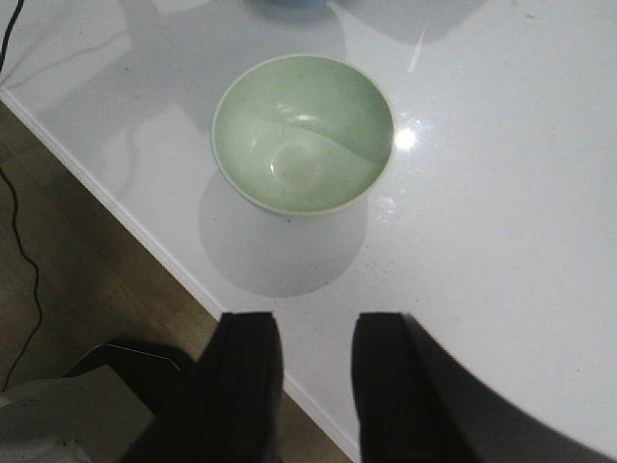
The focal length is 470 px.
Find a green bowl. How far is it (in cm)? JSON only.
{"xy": [303, 125], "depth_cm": 41.3}
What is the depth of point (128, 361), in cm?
95.6
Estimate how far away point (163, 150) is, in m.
0.406
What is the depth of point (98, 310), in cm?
105.6
